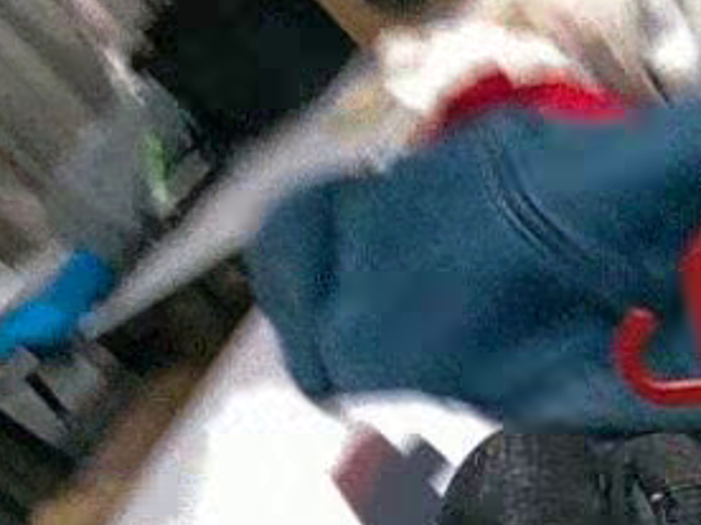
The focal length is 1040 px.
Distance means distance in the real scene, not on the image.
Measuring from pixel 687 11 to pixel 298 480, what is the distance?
23.2 cm

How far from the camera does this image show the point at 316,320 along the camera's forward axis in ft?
1.498

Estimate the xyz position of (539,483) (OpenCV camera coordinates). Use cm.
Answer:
(1.5, 1.7, 7.8)

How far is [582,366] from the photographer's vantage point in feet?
1.095

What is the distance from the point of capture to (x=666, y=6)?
0.411m

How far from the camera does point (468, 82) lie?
1.696ft

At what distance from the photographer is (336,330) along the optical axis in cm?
43.0

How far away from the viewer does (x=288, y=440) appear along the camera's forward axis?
400 millimetres

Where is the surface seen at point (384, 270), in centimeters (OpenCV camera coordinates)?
(1.4, 0.4, 40.7)

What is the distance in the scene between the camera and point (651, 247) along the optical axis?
325 mm

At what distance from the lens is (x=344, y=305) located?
1.401ft

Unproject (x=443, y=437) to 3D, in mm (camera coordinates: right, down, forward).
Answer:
(28, 53, 305)

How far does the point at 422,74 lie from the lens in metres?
0.677

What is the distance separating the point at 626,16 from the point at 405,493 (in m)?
0.246
